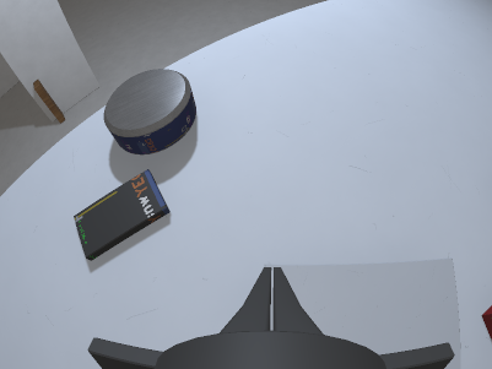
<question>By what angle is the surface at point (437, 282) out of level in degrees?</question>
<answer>0</answer>
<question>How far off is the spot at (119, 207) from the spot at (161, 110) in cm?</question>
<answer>8.5</answer>
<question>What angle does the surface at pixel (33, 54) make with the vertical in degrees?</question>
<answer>0</answer>
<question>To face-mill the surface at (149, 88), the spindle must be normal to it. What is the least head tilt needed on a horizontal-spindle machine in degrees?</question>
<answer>90</answer>
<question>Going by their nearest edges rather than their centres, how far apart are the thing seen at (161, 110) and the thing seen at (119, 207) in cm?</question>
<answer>1.9</answer>
